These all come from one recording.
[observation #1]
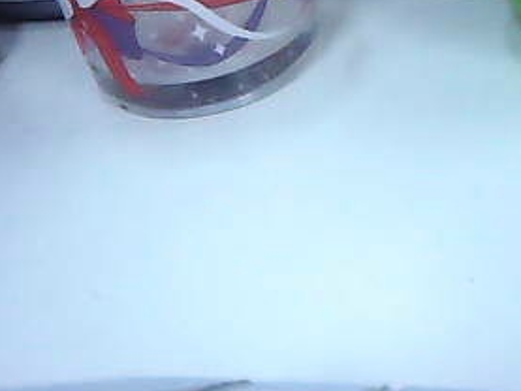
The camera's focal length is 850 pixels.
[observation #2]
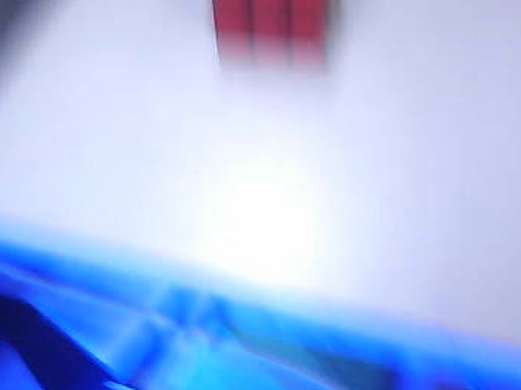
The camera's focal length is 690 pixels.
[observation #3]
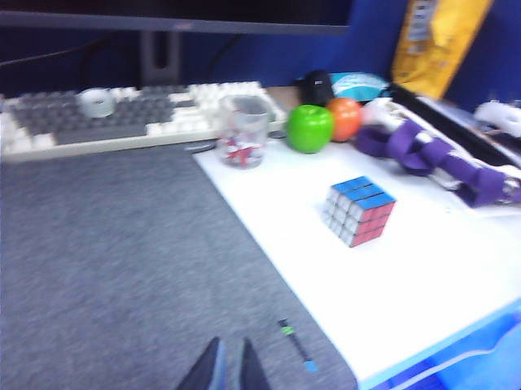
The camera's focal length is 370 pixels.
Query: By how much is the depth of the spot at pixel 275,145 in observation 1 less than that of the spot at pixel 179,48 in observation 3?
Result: 0.389 metres
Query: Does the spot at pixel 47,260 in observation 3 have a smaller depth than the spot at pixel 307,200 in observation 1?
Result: no
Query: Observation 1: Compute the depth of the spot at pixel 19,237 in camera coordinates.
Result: 0.230 metres
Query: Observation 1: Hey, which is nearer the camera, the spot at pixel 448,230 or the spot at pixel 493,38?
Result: the spot at pixel 448,230
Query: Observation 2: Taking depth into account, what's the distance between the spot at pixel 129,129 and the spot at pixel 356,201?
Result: 0.112 metres
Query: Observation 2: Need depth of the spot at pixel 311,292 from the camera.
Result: 0.273 metres
